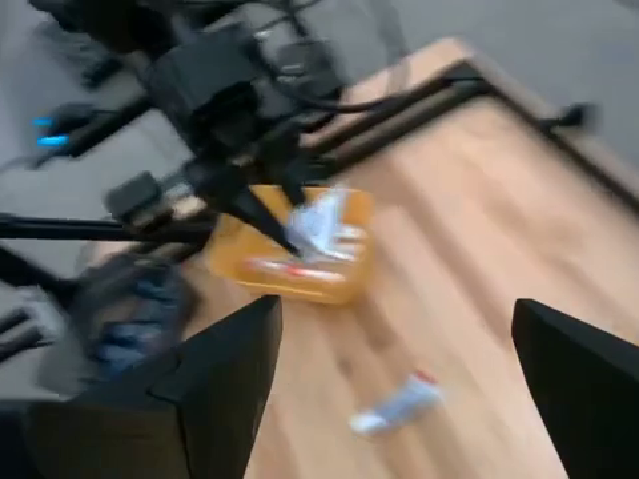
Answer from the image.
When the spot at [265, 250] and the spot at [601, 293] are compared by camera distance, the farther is the spot at [265, 250].
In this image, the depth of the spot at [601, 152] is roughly 548 millimeters.
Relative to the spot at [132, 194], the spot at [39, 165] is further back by 660 millimeters.
